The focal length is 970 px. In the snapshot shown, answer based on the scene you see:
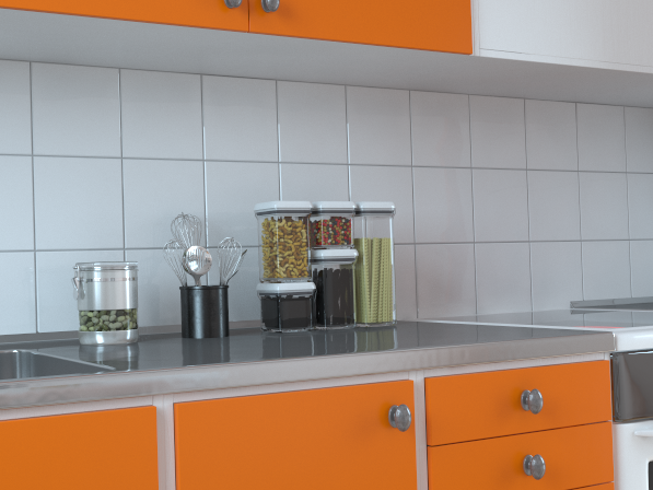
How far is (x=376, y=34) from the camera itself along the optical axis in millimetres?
1871

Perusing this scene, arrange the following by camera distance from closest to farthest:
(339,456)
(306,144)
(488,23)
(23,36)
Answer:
(339,456)
(23,36)
(488,23)
(306,144)

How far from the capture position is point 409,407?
1.49 meters

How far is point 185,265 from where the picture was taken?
5.90ft

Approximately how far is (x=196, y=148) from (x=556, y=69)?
0.82 metres

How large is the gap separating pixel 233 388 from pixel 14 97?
842mm

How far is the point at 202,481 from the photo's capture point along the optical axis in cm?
129

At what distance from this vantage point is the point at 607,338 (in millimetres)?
1730

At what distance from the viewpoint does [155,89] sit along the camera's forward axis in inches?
78.7

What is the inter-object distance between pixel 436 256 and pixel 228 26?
93 centimetres

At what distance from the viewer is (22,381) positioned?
3.81ft

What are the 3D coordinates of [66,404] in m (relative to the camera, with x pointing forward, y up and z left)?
(1.20, -0.20, 0.33)

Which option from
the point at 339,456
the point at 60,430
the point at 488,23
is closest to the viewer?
the point at 60,430

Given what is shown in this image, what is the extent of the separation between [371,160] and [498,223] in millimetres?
418

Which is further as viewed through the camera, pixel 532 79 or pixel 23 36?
pixel 532 79

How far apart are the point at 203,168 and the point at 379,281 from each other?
0.44m

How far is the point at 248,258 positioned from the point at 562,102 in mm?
1047

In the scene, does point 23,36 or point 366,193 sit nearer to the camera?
point 23,36

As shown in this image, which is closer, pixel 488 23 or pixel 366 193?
pixel 488 23

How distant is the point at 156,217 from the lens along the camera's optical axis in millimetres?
1989

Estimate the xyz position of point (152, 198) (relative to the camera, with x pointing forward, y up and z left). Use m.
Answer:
(1.99, 0.10, 0.36)

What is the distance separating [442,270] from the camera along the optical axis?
241cm

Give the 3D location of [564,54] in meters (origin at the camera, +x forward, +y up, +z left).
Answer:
(2.17, 0.41, -0.51)
